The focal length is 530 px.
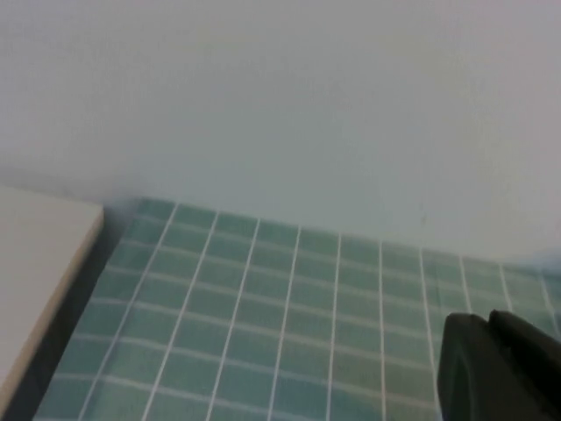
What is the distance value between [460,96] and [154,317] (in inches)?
14.01

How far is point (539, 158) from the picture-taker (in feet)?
1.79

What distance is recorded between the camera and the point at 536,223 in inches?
23.60

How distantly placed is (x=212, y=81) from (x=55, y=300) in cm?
25.8

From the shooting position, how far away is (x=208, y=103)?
543 mm

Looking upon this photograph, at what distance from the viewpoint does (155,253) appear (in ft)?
1.84

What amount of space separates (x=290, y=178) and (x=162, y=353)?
233 millimetres

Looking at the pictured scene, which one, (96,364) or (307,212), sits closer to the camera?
(96,364)

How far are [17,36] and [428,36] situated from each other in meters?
0.39

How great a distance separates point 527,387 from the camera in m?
0.08

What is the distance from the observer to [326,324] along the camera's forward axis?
52.6 centimetres

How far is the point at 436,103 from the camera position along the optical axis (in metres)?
0.52

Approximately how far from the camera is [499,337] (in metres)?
0.10

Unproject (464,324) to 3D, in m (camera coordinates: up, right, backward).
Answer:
(-0.022, 0.036, -0.107)

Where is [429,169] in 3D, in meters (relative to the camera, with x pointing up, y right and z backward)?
(0.049, 0.155, -0.567)

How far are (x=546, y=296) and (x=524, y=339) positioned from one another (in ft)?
1.88

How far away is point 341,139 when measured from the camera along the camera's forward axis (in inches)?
21.81

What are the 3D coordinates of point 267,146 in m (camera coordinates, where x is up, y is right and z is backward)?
(0.073, -0.016, -0.567)

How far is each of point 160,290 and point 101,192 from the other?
0.17m
